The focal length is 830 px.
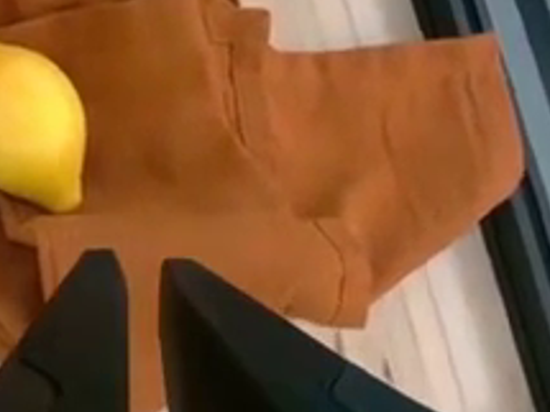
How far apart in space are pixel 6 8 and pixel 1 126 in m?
0.058

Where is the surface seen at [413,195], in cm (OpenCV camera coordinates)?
(5.1, -0.5, 34.9)

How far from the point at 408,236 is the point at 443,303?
0.043m

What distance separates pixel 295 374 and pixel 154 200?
0.203m

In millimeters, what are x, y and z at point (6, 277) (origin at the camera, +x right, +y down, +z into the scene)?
(-84, 23, 254)

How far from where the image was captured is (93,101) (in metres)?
0.283

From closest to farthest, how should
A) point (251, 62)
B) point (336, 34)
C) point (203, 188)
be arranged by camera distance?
1. point (203, 188)
2. point (251, 62)
3. point (336, 34)

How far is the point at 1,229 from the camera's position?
0.850 ft

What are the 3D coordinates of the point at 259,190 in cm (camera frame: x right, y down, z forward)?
(-0.7, -0.6, 30.1)

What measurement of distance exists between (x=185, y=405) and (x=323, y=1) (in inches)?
11.60

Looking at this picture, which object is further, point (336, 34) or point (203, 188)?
point (336, 34)

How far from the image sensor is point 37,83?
0.250m

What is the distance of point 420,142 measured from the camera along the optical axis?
1.170 ft

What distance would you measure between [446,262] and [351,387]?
1.000ft

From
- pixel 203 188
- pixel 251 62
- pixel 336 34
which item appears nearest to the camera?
pixel 203 188

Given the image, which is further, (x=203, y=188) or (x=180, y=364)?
(x=203, y=188)

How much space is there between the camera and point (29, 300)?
257 millimetres

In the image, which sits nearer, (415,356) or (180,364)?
(180,364)

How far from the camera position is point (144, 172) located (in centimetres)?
28.4

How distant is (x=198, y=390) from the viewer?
0.282 feet

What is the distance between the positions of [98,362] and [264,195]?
0.742 ft

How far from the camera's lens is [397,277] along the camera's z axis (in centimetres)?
33.5

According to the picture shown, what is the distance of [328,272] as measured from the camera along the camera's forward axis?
302 mm
